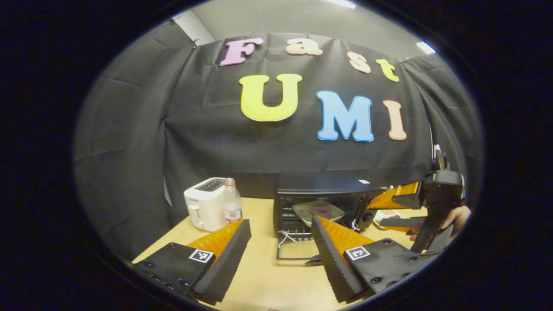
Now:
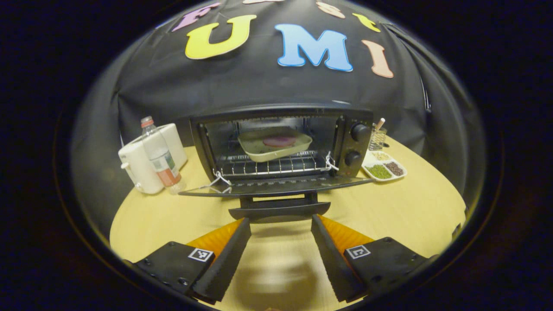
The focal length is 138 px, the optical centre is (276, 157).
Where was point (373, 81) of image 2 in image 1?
[389, 146]
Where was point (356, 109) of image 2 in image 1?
[374, 190]
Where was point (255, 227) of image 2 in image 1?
[306, 259]
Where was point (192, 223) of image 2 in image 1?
[256, 257]
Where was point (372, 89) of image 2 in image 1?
[387, 153]
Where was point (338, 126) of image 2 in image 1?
[361, 201]
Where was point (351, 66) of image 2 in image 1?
[372, 136]
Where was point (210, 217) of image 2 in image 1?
[271, 254]
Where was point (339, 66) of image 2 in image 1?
[363, 137]
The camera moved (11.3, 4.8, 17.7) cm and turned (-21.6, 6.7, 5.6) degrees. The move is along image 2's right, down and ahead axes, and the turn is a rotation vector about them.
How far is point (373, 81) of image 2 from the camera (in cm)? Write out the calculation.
In image 1: (389, 146)
Lens distortion: too large to triangulate
Depth: about 46.8 cm
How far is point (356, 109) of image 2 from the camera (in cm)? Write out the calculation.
In image 1: (374, 190)
Lens distortion: too large to triangulate
Depth: about 21.6 cm
